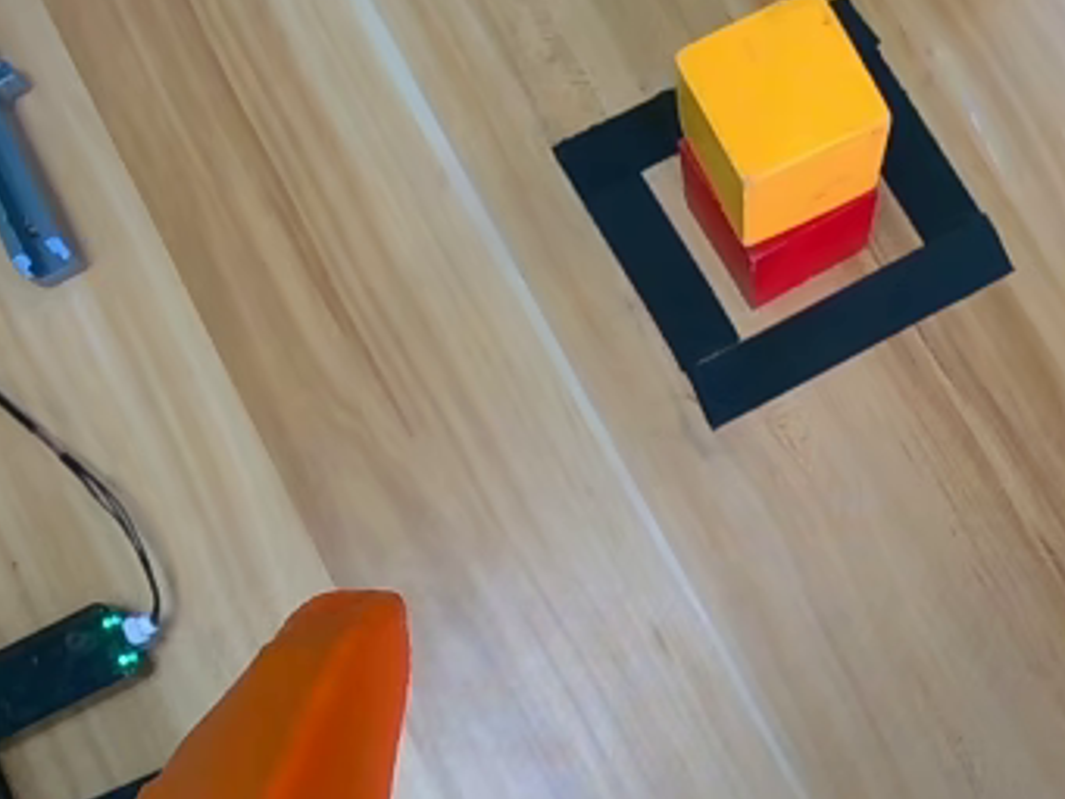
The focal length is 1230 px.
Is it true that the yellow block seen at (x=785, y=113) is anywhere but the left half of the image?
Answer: yes
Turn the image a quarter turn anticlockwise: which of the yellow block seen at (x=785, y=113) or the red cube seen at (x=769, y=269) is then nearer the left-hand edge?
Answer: the yellow block
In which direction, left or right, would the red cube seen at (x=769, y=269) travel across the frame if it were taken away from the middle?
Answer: right
